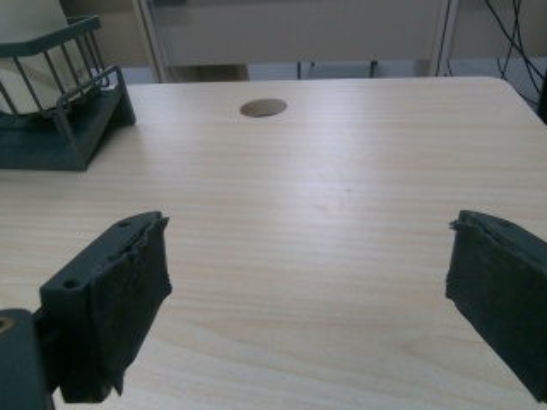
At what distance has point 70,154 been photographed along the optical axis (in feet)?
1.02

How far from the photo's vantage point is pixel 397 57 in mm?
1475

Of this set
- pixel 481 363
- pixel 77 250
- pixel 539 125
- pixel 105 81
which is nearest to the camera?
pixel 481 363

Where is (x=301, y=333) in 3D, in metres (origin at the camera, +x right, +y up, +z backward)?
(0.013, -0.060, -0.173)

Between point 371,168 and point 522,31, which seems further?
point 522,31

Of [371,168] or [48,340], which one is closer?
[48,340]

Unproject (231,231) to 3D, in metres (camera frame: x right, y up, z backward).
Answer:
(-0.026, -0.017, -0.236)

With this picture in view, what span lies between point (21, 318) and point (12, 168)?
1.093 feet

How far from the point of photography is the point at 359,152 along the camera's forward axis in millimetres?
300

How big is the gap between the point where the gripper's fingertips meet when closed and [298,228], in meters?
0.12

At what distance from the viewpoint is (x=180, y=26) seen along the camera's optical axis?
1.55 metres

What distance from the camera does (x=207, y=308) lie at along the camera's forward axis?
0.621 feet

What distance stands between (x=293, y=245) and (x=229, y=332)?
66mm

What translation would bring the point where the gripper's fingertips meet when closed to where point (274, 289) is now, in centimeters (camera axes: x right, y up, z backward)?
(-0.9, -3.8, -8.3)

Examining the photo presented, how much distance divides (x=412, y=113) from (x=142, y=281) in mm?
331

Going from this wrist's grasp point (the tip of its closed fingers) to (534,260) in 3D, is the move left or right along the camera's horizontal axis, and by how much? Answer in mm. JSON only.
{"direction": "right", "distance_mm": 40}

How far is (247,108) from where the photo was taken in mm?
397

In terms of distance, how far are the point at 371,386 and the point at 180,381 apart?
0.08 metres

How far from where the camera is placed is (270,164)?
0.30 m

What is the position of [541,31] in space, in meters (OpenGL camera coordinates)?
(0.938, 0.609, -1.290)

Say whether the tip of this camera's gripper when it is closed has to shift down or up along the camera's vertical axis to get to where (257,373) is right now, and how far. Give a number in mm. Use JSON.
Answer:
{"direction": "down", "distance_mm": 66}

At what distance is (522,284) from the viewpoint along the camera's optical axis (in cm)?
7.1

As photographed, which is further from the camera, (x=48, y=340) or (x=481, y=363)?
(x=481, y=363)

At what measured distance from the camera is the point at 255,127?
1.169ft

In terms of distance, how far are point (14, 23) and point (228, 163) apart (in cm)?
18.4

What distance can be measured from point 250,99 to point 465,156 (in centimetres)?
23.1

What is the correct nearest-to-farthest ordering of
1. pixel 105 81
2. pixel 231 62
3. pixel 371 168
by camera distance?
1. pixel 371 168
2. pixel 105 81
3. pixel 231 62
